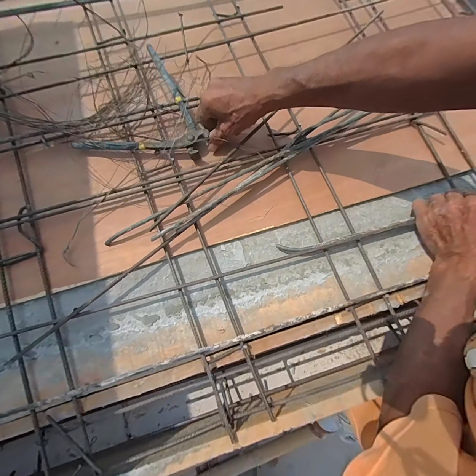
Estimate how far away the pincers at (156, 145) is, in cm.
41.7
